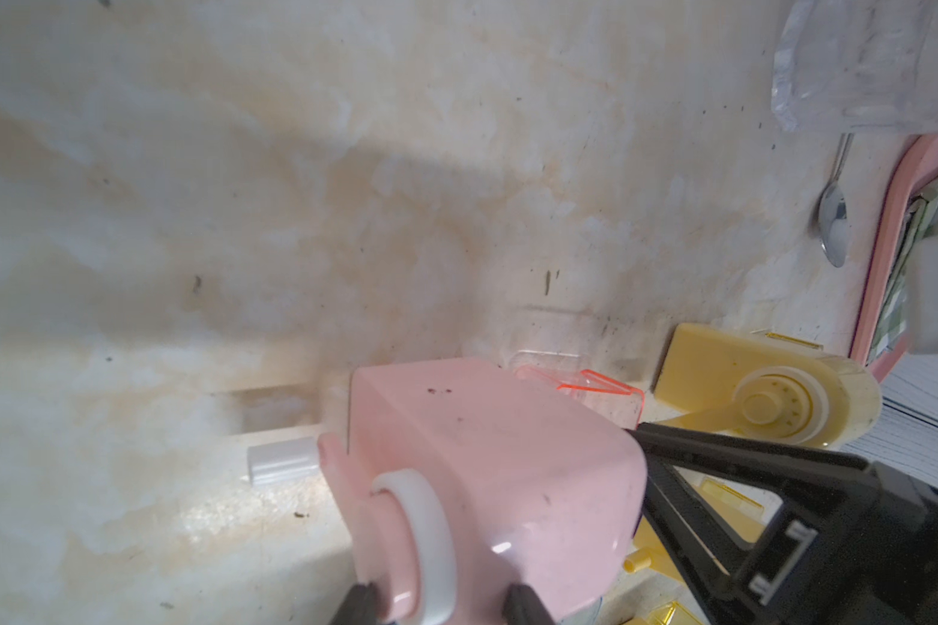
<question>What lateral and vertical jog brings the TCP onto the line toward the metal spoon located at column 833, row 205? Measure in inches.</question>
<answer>11.4 in right, 2.0 in up</answer>
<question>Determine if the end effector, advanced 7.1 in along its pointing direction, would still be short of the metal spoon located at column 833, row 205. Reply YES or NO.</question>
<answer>YES</answer>
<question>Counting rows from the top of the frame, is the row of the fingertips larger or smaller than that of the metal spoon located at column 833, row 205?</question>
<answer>larger</answer>
